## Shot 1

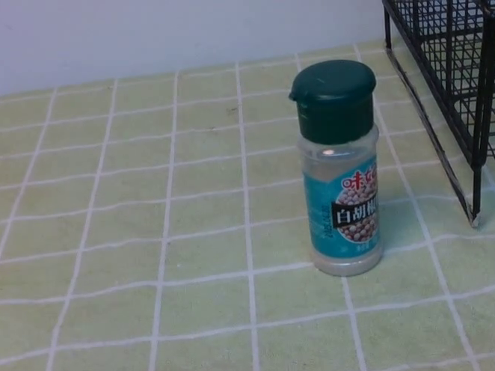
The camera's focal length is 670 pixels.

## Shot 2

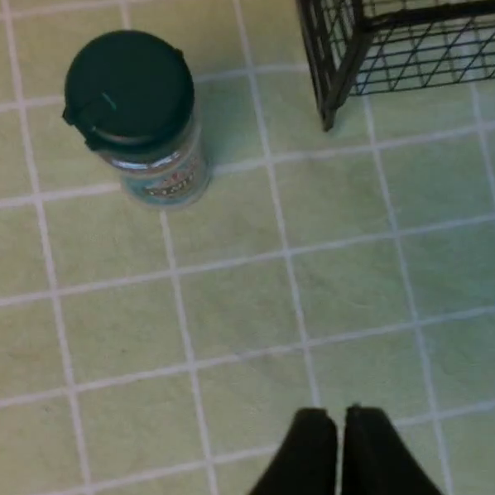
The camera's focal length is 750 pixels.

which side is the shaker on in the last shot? Left
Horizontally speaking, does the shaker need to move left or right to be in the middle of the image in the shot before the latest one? Left
